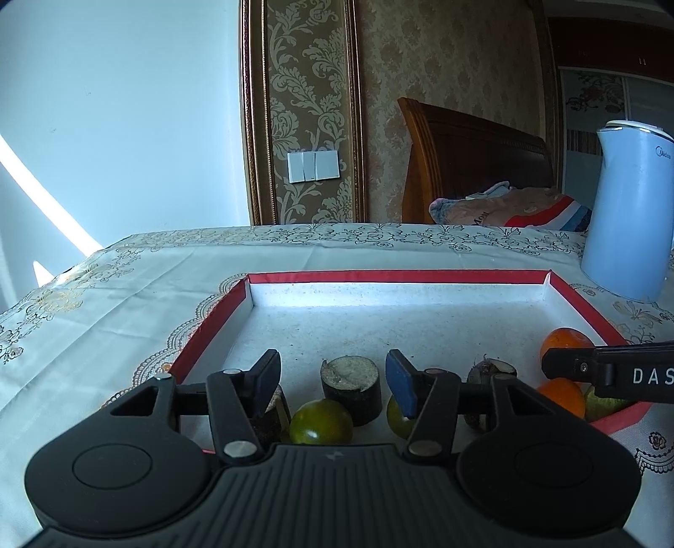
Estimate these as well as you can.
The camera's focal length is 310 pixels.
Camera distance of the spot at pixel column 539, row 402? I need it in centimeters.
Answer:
7.0 cm
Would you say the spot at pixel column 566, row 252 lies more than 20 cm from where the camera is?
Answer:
yep
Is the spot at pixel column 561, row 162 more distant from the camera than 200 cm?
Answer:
yep
